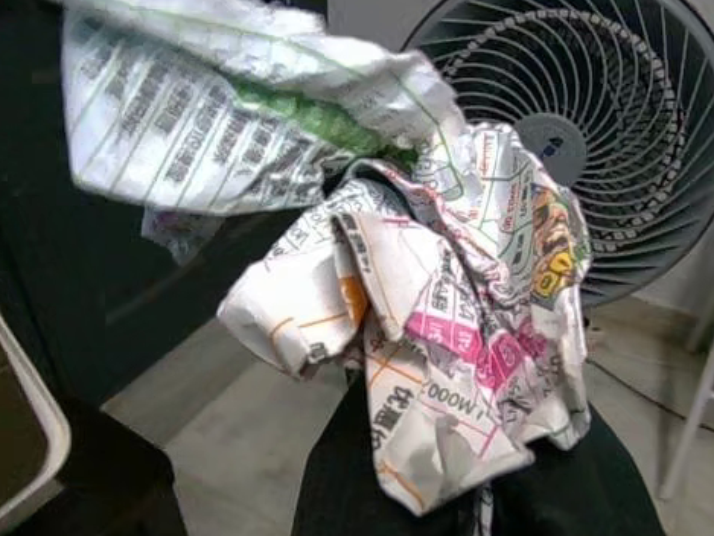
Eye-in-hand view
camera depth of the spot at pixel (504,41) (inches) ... 17.4
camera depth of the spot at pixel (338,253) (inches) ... 2.9
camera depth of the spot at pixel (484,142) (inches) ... 3.5
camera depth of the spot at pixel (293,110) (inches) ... 3.2
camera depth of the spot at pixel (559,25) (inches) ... 16.9
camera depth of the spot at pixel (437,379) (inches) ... 2.5
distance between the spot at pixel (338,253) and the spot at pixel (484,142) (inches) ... 1.2
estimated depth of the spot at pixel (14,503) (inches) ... 15.9
